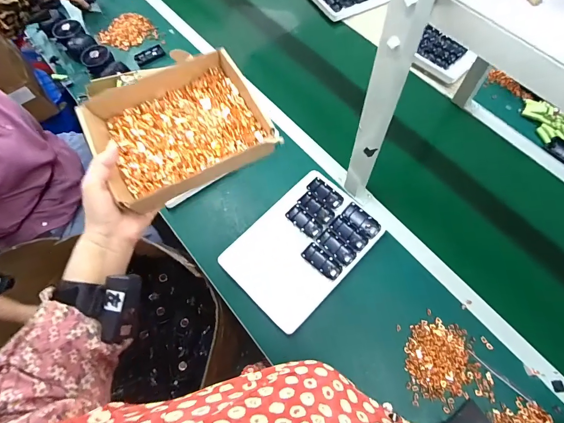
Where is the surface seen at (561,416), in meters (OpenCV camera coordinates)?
(0.566, 0.415, 0.624)

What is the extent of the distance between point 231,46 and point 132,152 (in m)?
0.773

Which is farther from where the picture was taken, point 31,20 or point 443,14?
point 31,20

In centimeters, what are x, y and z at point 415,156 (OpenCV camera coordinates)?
(39.3, -16.1, 91.6)

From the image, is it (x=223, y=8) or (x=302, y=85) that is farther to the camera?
(x=223, y=8)

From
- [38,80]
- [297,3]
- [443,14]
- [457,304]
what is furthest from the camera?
[38,80]

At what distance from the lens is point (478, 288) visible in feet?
2.953

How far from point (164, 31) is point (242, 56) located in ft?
1.000

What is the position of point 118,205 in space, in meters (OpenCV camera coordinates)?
(-0.195, -0.007, 0.386)

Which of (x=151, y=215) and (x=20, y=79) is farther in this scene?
(x=20, y=79)

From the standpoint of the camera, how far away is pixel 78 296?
35.3 cm

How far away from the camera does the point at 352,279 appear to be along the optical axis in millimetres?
727

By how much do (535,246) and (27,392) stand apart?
1.003 meters

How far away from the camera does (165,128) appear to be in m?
0.460

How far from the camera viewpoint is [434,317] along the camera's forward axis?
2.259ft

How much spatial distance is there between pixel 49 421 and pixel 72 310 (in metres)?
0.101

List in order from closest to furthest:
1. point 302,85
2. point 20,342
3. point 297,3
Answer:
1. point 20,342
2. point 302,85
3. point 297,3

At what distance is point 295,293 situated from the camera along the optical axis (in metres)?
0.714

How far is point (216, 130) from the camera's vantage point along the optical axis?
46.1cm

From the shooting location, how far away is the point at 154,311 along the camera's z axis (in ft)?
4.101

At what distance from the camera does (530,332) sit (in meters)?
0.860

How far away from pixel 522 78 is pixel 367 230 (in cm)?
43.0

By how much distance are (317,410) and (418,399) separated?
1.580 ft
